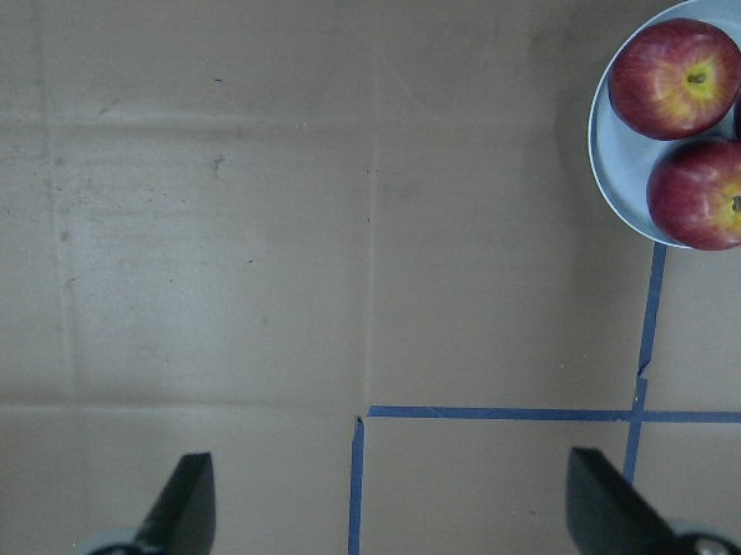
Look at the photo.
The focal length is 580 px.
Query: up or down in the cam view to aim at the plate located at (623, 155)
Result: Move the hand up.
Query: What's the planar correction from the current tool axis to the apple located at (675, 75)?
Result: 0.20 metres right and 0.15 metres up should do it.
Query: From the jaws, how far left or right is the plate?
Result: Roughly 0.20 metres right for the plate.
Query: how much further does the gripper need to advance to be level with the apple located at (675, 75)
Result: About 0.22 metres.
